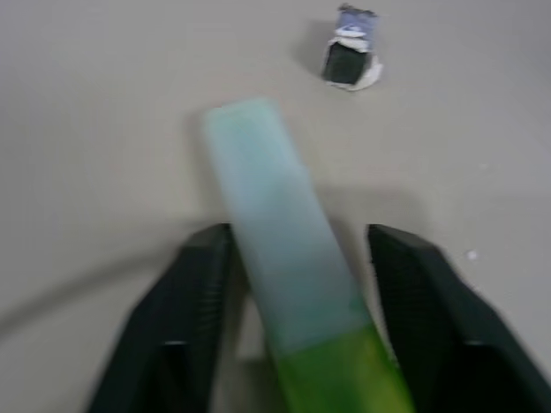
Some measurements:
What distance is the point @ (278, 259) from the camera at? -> approx. 0.095 m
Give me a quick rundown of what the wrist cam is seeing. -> Two dark gripper fingers come in from the bottom, on either side of a blurry long object that's pale blue-green at one end and bright green at the other. Near the top there's a small blocky bit in bluish-purple, white and black. Everything sits on a plain light grey surface with some soft shadows.
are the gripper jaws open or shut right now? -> They're open, with a gap between the two fingers.
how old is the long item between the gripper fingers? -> Can't tell from a photo.
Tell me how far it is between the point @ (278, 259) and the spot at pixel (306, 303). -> approx. 0.014 m
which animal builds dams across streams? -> Beavers build dams, using branches and mud.
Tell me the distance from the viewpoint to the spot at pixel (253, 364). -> approx. 0.090 m
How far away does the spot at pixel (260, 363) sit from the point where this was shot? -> approx. 0.090 m
